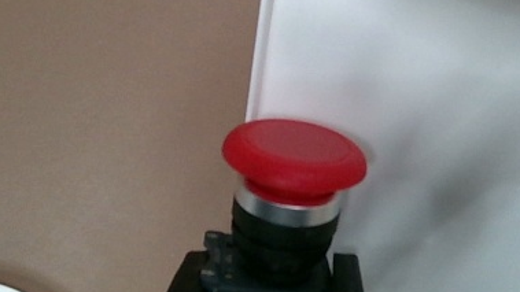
Input: Quick one: is the red-capped button under 8 centimetres wide?
Output: Yes.
